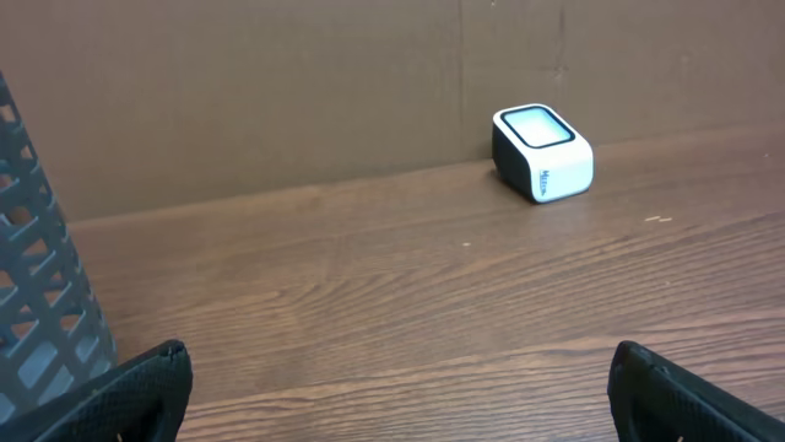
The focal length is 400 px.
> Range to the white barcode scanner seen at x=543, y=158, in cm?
46.4 centimeters.
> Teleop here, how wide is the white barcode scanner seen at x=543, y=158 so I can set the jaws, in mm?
114 millimeters.
